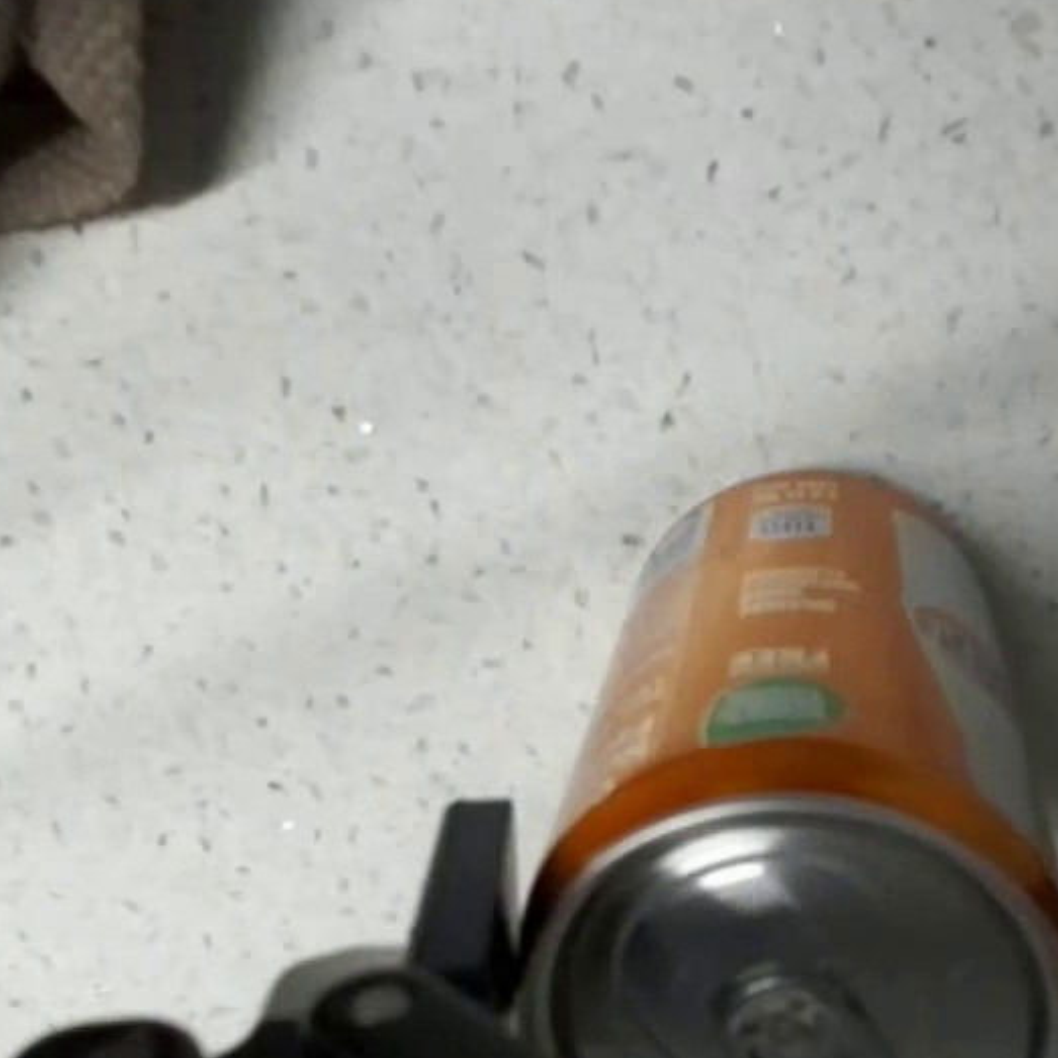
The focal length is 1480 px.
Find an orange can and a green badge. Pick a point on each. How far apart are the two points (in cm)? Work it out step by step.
Orange can: pixel (798, 919), depth ~ 13.7 cm
Green badge: pixel (779, 707), depth ~ 14.7 cm
Offset across the image ~ 2.0 cm
Depth offset = 14.7 - 13.7 = 1.0 cm
Distance = sqrt(offset across the image**2 + depth offset**2) = sqrt(2.0**2 + 1.0**2) = 2.2 cm
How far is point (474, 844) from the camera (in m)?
0.15
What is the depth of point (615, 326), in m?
0.22
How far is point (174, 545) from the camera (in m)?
0.24
